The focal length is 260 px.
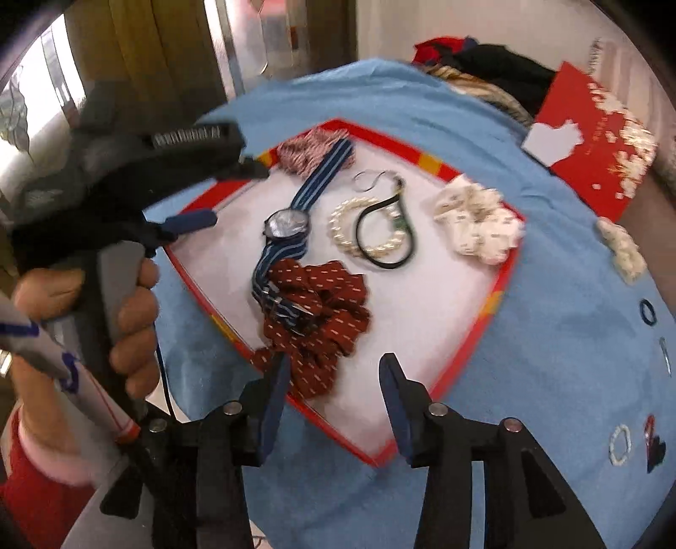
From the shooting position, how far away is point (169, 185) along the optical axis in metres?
0.107

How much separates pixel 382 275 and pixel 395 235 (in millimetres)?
40

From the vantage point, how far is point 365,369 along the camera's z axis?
16.8 cm

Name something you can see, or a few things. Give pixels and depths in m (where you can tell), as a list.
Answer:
- dark blue ring [647,312]
- white beaded ring [620,444]
- red tray [437,310]: 0.187 m

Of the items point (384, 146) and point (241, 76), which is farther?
point (241, 76)

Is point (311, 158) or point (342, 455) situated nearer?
point (342, 455)

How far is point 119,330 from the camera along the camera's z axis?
86 mm

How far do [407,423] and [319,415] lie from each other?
0.297 ft

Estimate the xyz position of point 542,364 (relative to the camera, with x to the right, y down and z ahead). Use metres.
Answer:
(0.182, 0.064, 0.166)

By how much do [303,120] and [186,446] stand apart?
42.6 cm

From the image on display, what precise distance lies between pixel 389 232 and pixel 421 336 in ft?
0.310

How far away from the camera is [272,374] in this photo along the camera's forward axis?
9.9 centimetres

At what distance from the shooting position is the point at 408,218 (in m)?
0.231

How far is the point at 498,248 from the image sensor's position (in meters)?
0.185

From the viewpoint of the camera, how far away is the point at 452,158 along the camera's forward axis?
295 millimetres

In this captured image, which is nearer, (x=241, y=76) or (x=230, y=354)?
(x=230, y=354)

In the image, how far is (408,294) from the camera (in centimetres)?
19.3

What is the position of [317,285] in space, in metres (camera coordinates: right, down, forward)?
(-0.010, -0.004, 0.167)
